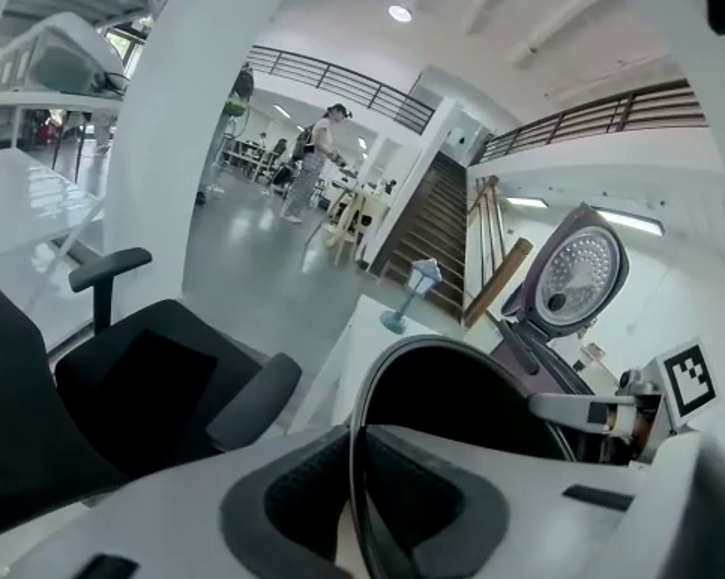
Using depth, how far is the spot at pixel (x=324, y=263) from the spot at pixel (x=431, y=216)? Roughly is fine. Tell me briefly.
About 7 feet.
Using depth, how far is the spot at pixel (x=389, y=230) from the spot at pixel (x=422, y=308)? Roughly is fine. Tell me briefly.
About 3 feet.
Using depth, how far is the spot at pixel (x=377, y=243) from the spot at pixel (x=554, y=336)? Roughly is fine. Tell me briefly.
About 7 feet.
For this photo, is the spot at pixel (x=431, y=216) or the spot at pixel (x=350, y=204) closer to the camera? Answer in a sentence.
The spot at pixel (x=350, y=204) is closer to the camera.
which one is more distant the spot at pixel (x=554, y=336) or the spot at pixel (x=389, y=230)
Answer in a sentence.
The spot at pixel (x=389, y=230) is more distant.
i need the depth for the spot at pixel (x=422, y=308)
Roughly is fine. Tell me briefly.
About 8 feet from the camera.
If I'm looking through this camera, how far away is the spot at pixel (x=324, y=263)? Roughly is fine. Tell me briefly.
Depth: 7 feet.
